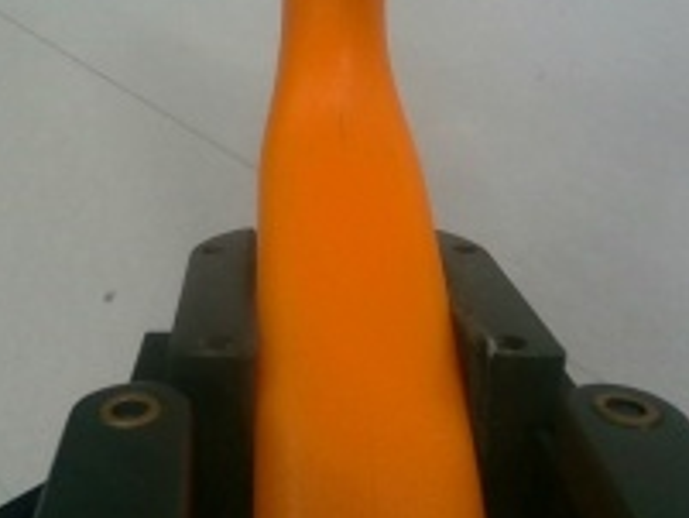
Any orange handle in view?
yes
